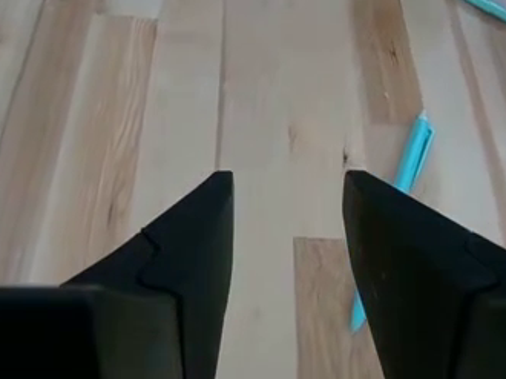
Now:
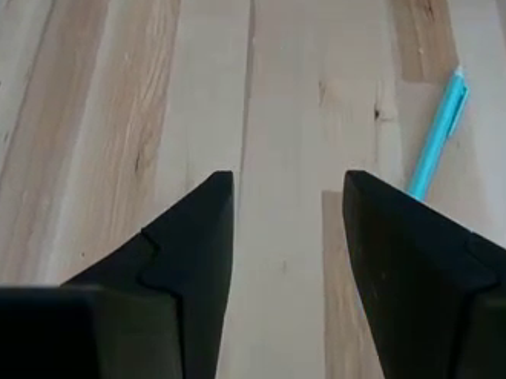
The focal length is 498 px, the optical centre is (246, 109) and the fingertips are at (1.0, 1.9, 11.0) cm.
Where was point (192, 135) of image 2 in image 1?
[165, 184]
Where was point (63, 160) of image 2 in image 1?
[36, 211]
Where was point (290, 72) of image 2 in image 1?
[260, 118]
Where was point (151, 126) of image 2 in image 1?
[123, 176]
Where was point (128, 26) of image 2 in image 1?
[101, 77]
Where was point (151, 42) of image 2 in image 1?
[123, 92]
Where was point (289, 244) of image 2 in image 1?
[262, 293]
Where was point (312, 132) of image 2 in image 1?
[283, 177]
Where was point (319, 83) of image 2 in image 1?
[289, 128]
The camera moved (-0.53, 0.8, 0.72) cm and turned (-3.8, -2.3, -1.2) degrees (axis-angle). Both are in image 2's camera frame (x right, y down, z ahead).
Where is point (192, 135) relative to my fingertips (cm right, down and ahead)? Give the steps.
Match in image 1: (165, 184)
Lens distortion: small
Corrected for the turn = (165, 184) rotated by (3.8, 2.3, 1.2) degrees = (185, 149)
Disparity in y = 149 - 135 = 14 px
Pixels from centre = 149 - 109 = 40 px
Depth = (focal length · move down - pixels from centre · move ahead) / disparity = (498 · 0.8 - 40 · 0.72) / 14 = (398.4 - 28.8) / 14 = 369.6 / 14 = 26.4 cm
Right of the camera = (x - centre x) · depth / focal length = (192 - 246) · 26.4 / 498 = -2.9 cm
Down from the camera = (y - centre y) · depth / focal length = (135 - 109) · 26.4 / 498 = 1.4 cm
Offset = (right, down, depth) - fingertips = (-2.9, 1.4, 26.4) - (1.0, 1.9, 11.0) = (-3.9, -0.5, 15.4) cm
Would the fingertips close on that exact spot? no
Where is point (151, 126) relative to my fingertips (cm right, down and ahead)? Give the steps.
Match in image 1: (123, 176)
Lens distortion: small
Corrected for the turn = (123, 176) rotated by (3.8, 2.3, 1.2) degrees = (144, 140)
Disparity in y = 140 - 126 = 14 px
Pixels from centre = 140 - 109 = 31 px
Depth = (focal length · move down - pixels from centre · move ahead) / disparity = (498 · 0.8 - 31 · 0.72) / 14 = (398.4 - 22.32) / 14 = 376.08 / 14 = 26.9 cm
Right of the camera = (x - centre x) · depth / focal length = (151 - 246) · 26.9 / 498 = -5.1 cm
Down from the camera = (y - centre y) · depth / focal length = (126 - 109) · 26.9 / 498 = 0.9 cm
Offset = (right, down, depth) - fingertips = (-5.1, 0.9, 26.9) - (1.0, 1.9, 11.0) = (-6.1, -1.0, 15.9) cm
Would the fingertips close on that exact spot? no
